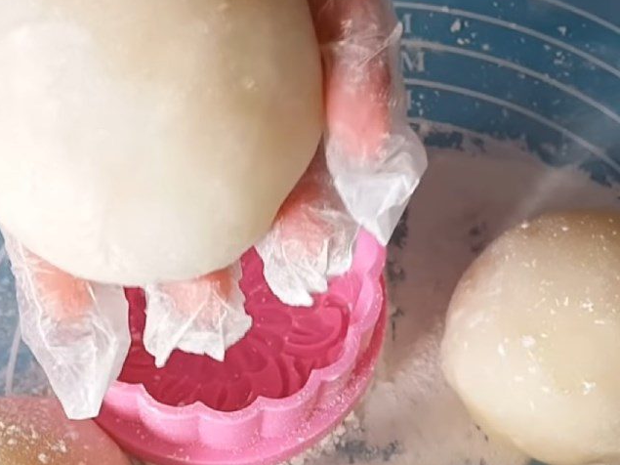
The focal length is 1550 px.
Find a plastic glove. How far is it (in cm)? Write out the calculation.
Position in the image: (71, 330)
Edge pixels: (5, 234), (101, 406)
Size in pixels = √((101 − 5)² + (406 − 234)²) = 197 px
Actual size ≈ 4.6 cm
Distance from the camera = focal length × actual size ÷ size in pixels = 1550 × 4.6 ÷ 197 = 36.2 cm
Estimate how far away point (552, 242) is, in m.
0.384
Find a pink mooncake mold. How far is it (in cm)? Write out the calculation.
Position in the image: (255, 377)
Edge pixels: (122, 445), (384, 311)
Size in pixels = √((384 − 122)² + (445 − 311)²) = 294 px
Actual size ≈ 7.8 cm
Distance from the camera = focal length × actual size ÷ size in pixels = 1550 × 7.8 ÷ 294 = 41.1 cm
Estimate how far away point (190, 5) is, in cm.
31.5
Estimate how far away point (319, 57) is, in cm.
33.8
